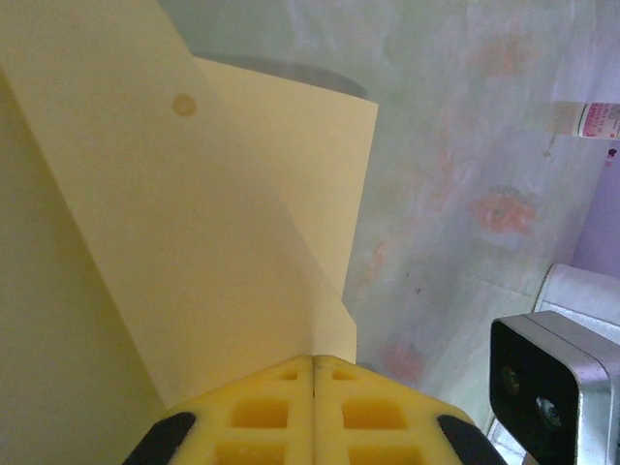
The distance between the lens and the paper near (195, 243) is 7.0 cm.
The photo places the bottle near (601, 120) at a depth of 30.7 cm.
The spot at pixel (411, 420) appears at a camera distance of 6.3 cm.
